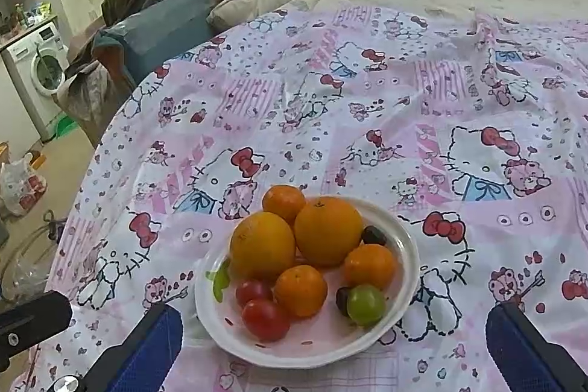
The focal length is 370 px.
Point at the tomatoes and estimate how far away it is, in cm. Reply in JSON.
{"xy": [264, 319], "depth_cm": 28.0}
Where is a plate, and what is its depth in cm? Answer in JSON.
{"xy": [397, 234], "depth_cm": 33.6}
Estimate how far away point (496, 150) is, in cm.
40.4
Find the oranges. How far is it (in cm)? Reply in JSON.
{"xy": [326, 231], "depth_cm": 32.5}
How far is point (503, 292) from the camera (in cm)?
27.9
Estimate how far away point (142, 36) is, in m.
0.546
